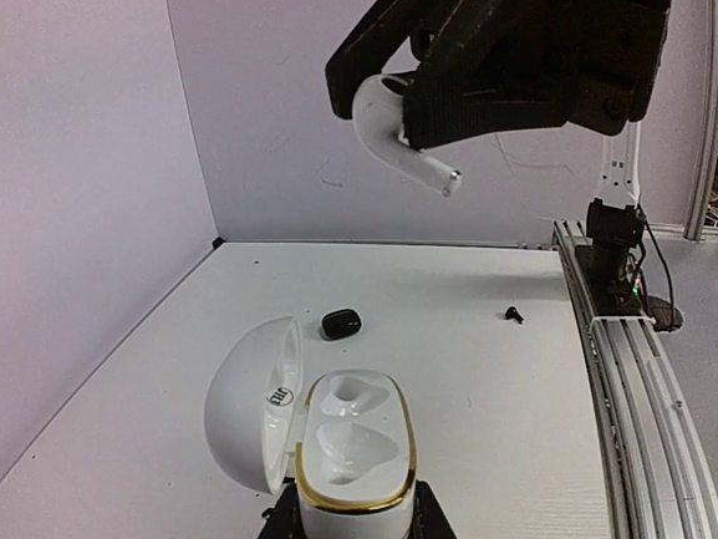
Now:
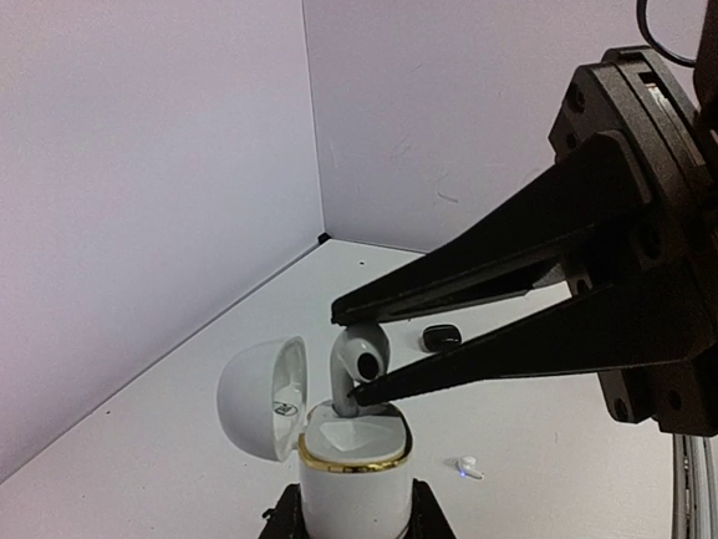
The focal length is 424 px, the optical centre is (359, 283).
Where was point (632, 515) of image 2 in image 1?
[560, 467]
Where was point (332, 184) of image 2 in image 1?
[218, 188]
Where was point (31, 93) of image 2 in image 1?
out of view
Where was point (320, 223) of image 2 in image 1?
[212, 228]
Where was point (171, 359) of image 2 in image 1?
[84, 391]
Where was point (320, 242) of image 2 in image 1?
[214, 247]
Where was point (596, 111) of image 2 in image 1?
moved
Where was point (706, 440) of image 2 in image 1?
[623, 379]
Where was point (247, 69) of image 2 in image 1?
[117, 85]
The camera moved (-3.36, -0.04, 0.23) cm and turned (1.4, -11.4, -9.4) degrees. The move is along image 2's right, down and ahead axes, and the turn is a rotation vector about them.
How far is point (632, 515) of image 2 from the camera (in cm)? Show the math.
Same point in image 1: (560, 467)
Lens distortion: too large to triangulate
Depth by eye ≈ 31.5 cm
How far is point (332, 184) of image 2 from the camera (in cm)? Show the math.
Same point in image 1: (218, 188)
Lens distortion: too large to triangulate
Depth by eye ≈ 93.8 cm
